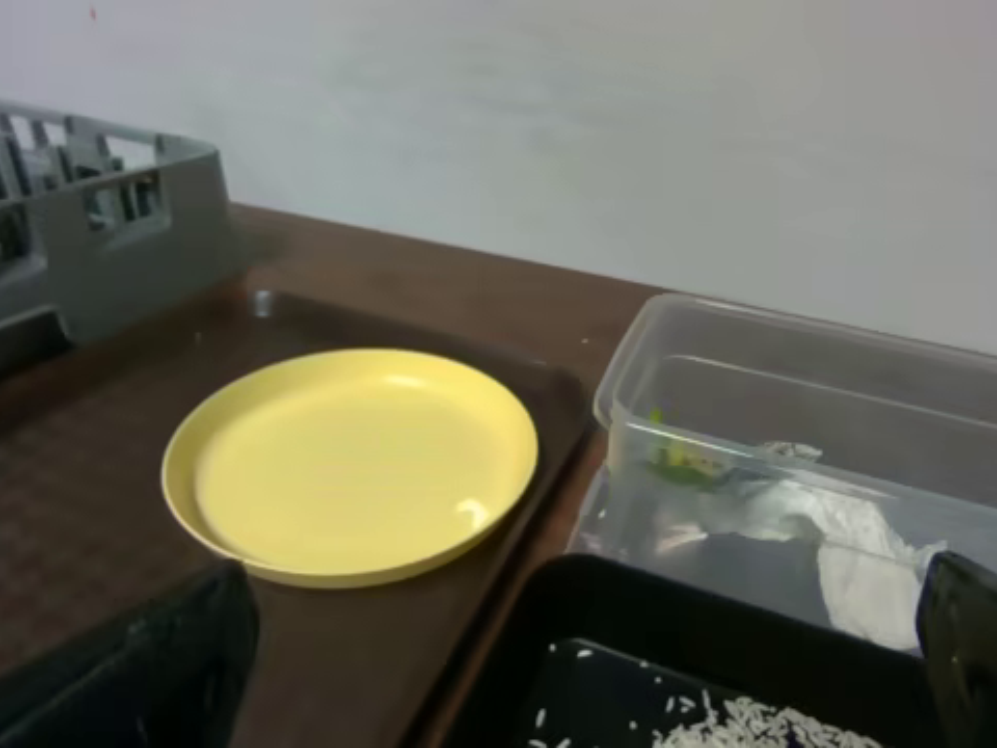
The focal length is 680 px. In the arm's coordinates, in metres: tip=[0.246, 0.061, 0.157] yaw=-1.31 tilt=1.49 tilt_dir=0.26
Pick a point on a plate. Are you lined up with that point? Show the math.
Plate: pixel (352, 464)
Where the gripper would land, going straight down: below the image
Error right in the image ≈ -0.111 m
Error up in the image ≈ 0.225 m
Image right, in the arm's axes = (cos(yaw), sin(yaw)) = (cos(-1.31), sin(-1.31)) = (0.258, -0.966)
Image up, in the arm's axes = (-sin(yaw), cos(yaw)) = (0.966, 0.258)
Move = error right * image right + error up * image up = -0.111 * (0.258, -0.966) + 0.225 * (0.966, 0.258) = (0.189, 0.165) m
New position = tip + move = (0.246, 0.061) + (0.189, 0.165) = (0.435, 0.226) m
Length of the move = sqrt(0.189^2 + 0.165^2) = 0.251 m
Lined up (within 0.02 m)? 0.251 >= 0.02, so no
